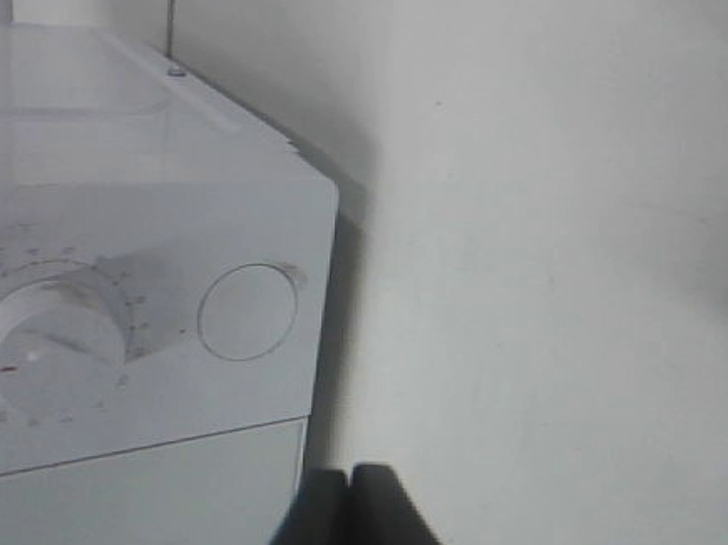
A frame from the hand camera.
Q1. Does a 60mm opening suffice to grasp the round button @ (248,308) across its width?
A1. Yes.

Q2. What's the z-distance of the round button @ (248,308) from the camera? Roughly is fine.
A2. 273mm.

